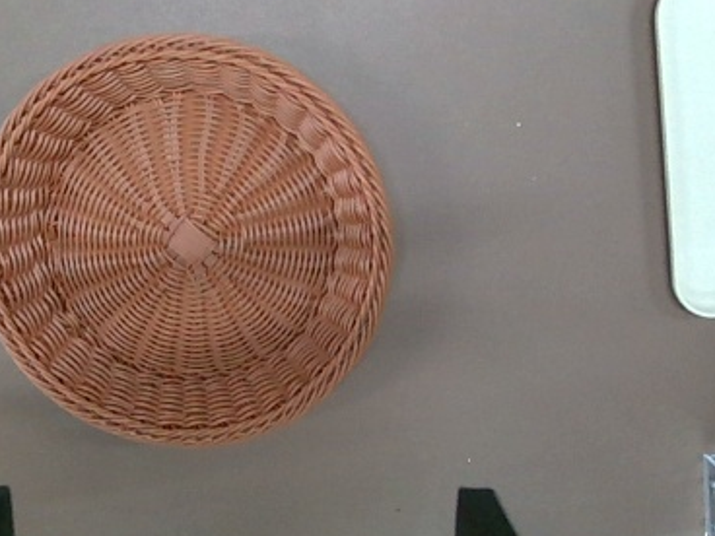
Sighting down the gripper, is the basket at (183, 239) within 0.04 meters of that line? Return a boolean.
False

Along the approach direction, how far is the basket past the fingertips, in m?
0.408 meters.

